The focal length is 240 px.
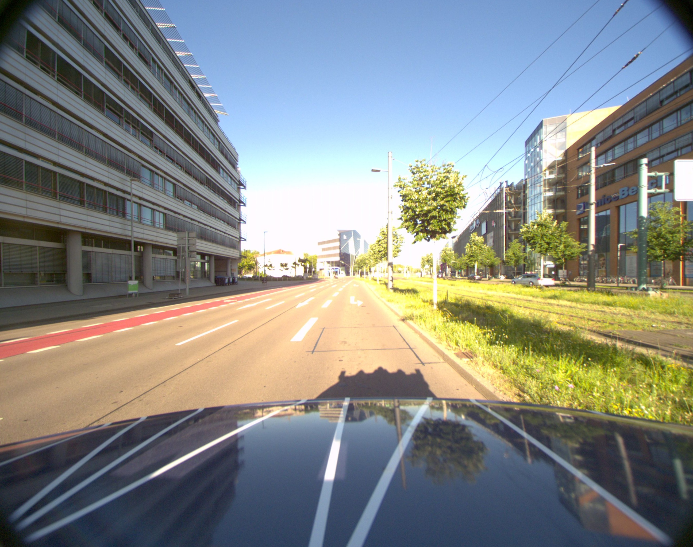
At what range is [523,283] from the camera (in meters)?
26.2

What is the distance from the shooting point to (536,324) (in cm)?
657

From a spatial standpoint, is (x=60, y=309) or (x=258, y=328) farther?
(x=60, y=309)

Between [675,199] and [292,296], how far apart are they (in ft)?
76.2

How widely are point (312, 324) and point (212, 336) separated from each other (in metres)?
2.98

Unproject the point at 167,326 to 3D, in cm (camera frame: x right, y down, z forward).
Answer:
(-657, 183, 886)

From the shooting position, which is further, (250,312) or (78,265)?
(78,265)

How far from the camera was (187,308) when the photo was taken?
44.6 feet

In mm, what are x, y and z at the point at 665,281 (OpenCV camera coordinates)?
(34035, 547, 26059)

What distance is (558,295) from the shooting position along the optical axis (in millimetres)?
16142

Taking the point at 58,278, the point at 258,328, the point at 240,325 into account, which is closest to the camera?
the point at 258,328

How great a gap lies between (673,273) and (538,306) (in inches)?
1133

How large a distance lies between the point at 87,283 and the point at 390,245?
20.3 m

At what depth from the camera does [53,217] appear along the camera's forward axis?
12975 mm

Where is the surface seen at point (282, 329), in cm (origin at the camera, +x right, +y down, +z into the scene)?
(-203, 167, 758)

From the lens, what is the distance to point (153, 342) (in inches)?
259

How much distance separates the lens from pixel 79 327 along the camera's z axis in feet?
29.8

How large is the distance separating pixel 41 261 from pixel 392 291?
798 inches

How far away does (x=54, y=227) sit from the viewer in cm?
1316

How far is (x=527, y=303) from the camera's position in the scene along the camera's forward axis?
13745 mm

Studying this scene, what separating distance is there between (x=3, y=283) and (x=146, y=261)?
28.9 feet

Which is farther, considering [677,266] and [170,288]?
[677,266]

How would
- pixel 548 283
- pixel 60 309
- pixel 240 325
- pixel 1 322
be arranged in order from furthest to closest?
pixel 548 283 > pixel 60 309 > pixel 1 322 > pixel 240 325
